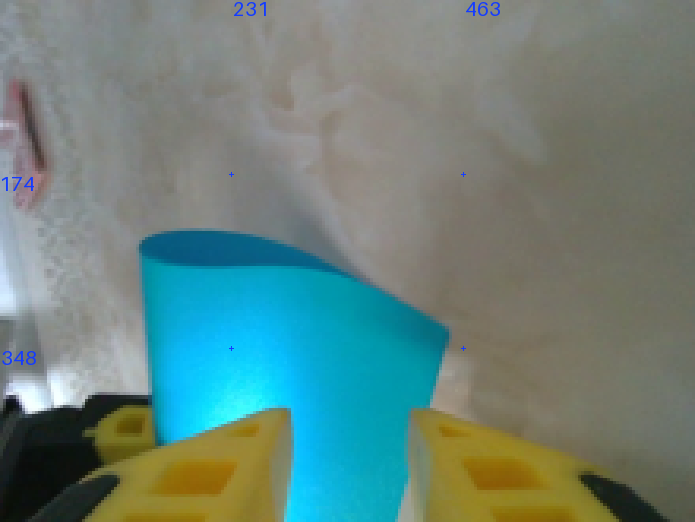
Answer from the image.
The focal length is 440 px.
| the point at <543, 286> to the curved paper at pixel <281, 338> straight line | 6.2 centimetres. |
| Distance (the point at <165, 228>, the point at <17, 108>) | 26.0 centimetres. |
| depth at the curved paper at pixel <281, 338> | 11.0 centimetres. |
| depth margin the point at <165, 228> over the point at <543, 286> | 11.8 centimetres. |
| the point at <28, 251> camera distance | 49.3 centimetres. |
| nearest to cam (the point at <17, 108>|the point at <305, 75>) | The point at <305, 75>. |
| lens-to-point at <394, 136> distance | 9.7 centimetres. |
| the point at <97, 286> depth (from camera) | 30.3 centimetres. |
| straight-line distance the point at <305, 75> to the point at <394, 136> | 3.4 centimetres. |
